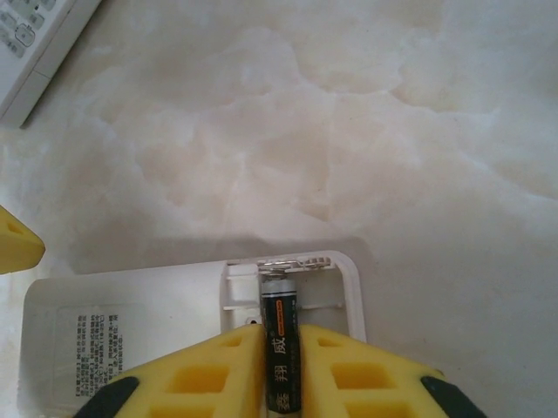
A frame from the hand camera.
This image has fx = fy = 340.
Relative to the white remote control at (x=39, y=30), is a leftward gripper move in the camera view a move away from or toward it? toward
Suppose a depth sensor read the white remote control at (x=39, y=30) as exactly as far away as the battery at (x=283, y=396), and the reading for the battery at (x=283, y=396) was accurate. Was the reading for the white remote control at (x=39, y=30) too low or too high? too low
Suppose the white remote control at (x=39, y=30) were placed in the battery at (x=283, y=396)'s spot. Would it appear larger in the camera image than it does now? yes
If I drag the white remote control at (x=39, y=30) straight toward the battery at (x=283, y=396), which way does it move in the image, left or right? right
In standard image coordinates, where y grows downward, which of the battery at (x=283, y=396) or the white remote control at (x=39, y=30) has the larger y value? the battery
